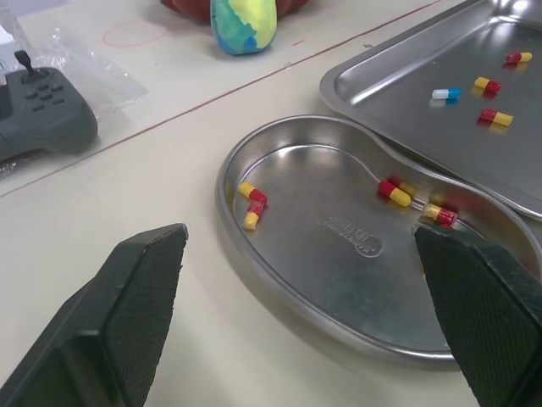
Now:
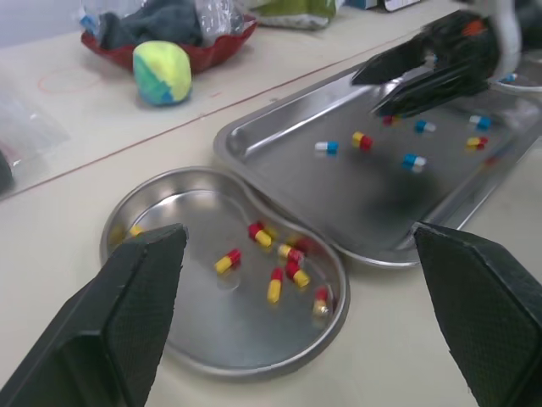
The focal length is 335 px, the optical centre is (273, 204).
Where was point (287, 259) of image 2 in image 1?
[436, 222]
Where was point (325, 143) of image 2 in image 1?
[445, 91]
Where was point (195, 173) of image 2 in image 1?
[306, 122]
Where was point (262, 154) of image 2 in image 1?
[369, 104]
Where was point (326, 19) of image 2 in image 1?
out of view
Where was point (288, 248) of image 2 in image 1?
[437, 208]
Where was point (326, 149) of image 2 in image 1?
[446, 98]
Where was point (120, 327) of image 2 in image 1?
on the gripper
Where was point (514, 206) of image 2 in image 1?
out of view
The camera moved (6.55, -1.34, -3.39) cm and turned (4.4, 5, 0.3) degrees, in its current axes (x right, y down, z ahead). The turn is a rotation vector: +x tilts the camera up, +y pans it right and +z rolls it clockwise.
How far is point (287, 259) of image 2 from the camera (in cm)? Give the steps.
In image 1: (436, 222)
Lens distortion: small
Without the rotation = (436, 222) rotated by (-4.4, -5, -0.3) degrees = (402, 246)
Disparity in x = 402 − 287 = 115 px
Pixels from centre = 402 − 273 = 129 px
Depth = (focal length × move right − pixels from centre × move ahead) / disparity = (335 × 6.55 − 129 × (-3.39)) / 115 = (2194.25 − (-437.31)) / 115 = 2631.56 / 115 = 22.9 cm
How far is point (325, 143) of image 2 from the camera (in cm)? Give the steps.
In image 1: (445, 91)
Lens distortion: small
Without the rotation = (445, 91) rotated by (-4.4, -5, -0.3) degrees = (406, 122)
Disparity in x = 406 − 325 = 81 px
Pixels from centre = 406 − 273 = 133 px
Depth = (focal length × move right − pixels from centre × move ahead) / disparity = (335 × 6.55 − 133 × (-3.39)) / 81 = (2194.25 − (-450.87)) / 81 = 2645.12 / 81 = 32.7 cm
